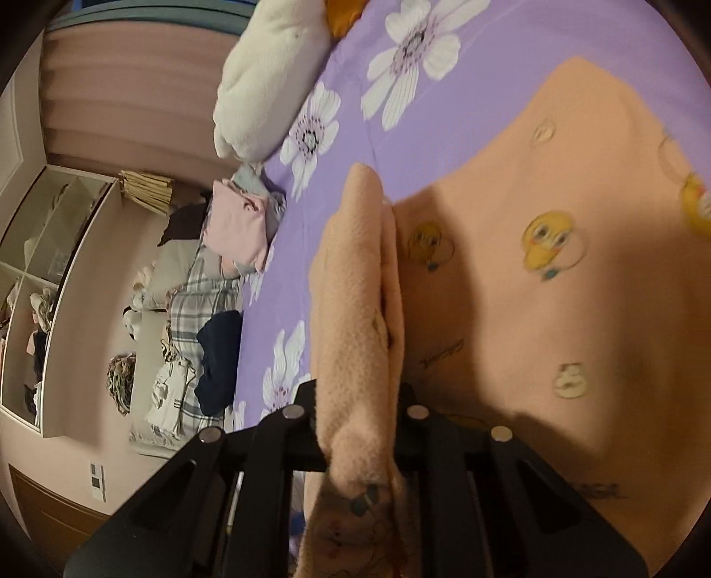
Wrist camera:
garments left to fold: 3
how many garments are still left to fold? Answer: there are 3 garments left to fold.
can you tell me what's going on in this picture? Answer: a black gripper is pinching a fold of soft fabric with little cartoon prints on it, over a flowery bed in a room with shelves and a pile of clothes off to the side.
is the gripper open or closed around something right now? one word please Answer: closed
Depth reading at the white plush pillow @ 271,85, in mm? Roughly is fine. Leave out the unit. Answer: 387
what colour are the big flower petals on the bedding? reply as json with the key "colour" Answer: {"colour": "white"}
